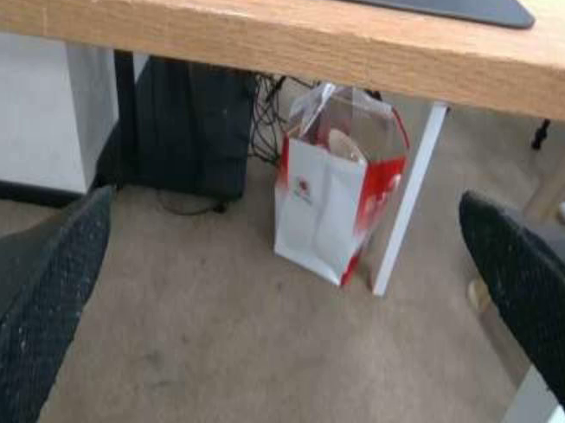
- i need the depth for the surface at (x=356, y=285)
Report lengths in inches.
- It's about 47.3 inches away.
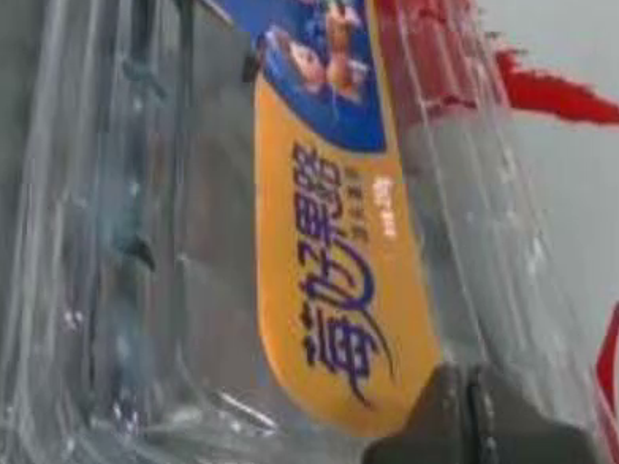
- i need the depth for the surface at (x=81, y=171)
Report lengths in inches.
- It's about 7.2 inches away.
